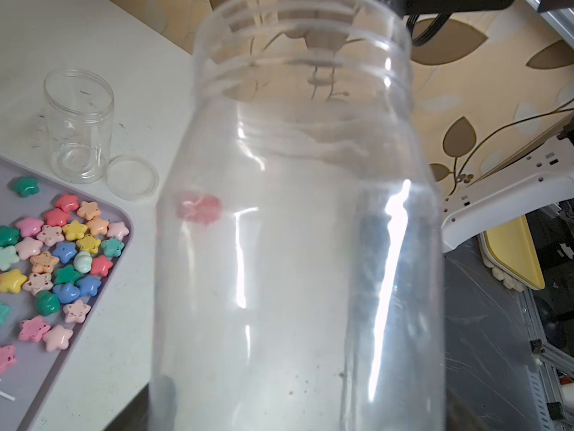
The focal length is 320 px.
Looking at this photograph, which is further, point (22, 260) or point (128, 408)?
point (22, 260)

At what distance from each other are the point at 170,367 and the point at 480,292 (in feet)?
2.704

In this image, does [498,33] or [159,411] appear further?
[498,33]

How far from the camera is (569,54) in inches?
21.83

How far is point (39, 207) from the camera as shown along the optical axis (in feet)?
1.229

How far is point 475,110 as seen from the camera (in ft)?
2.161

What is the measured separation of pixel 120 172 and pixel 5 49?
0.229 m

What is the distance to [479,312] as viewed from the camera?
2.254 ft

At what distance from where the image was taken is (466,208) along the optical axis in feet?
1.460

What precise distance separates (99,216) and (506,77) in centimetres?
73.1

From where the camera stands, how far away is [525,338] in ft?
2.378

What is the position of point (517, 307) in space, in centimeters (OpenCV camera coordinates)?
(57.2, 21.3, 77.3)

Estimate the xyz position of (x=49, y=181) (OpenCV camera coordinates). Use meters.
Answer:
(-0.280, -0.038, 0.387)

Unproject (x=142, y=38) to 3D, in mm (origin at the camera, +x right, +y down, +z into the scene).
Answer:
(-267, -307, 598)

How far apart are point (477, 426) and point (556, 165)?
0.429 meters

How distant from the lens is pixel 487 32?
0.559m

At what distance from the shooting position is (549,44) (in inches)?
21.68

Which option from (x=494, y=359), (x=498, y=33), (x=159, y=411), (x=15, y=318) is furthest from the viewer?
(x=494, y=359)

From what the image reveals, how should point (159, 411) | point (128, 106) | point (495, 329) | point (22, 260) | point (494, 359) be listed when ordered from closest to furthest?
point (159, 411) → point (22, 260) → point (128, 106) → point (494, 359) → point (495, 329)

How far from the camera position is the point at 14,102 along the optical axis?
1.397 feet

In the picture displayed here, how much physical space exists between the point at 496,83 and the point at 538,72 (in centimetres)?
6.8

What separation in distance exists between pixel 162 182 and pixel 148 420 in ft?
1.435

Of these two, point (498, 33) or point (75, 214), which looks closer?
point (75, 214)
